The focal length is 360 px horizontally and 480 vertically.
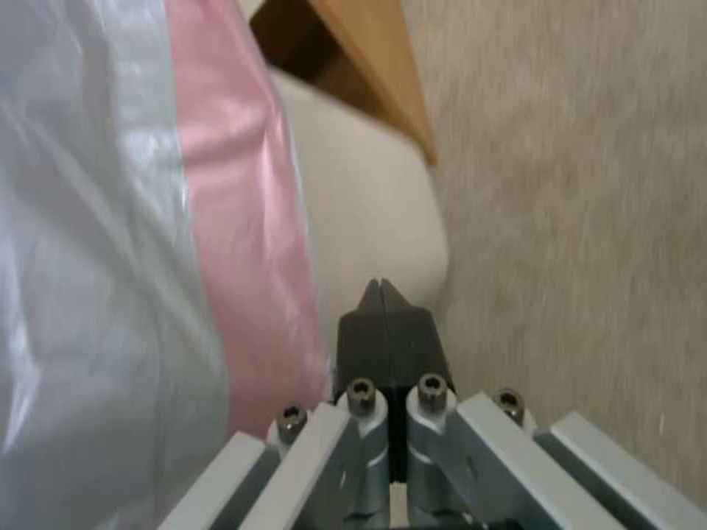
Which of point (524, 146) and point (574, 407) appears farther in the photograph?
point (524, 146)

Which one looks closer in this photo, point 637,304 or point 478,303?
point 637,304

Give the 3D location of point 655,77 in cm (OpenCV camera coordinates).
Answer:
(31.4, -14.7, 37.2)

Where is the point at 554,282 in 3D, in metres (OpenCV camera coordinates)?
(0.210, 0.013, 0.377)

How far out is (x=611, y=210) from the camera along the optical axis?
1.191ft

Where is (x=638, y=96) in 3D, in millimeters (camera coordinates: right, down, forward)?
(300, -134, 377)

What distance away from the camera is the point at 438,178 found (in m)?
0.502

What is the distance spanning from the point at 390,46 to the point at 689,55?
1.062 feet

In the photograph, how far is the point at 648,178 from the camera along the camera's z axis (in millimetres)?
351

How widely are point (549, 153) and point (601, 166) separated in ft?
0.180

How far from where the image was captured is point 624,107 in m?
0.382

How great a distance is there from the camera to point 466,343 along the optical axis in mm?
418

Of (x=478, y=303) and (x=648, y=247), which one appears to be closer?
(x=648, y=247)

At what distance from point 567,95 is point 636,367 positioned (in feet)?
0.801

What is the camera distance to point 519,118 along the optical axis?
45.2 cm

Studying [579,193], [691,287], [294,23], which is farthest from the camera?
[294,23]

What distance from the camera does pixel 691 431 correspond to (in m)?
0.288

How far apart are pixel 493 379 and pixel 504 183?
0.590 ft

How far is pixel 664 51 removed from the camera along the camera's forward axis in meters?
0.376

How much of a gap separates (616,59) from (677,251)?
18.2 centimetres

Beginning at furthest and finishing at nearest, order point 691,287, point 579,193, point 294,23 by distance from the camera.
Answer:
point 294,23 → point 579,193 → point 691,287

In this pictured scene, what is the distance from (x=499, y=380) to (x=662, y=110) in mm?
263

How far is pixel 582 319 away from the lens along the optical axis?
13.87 inches
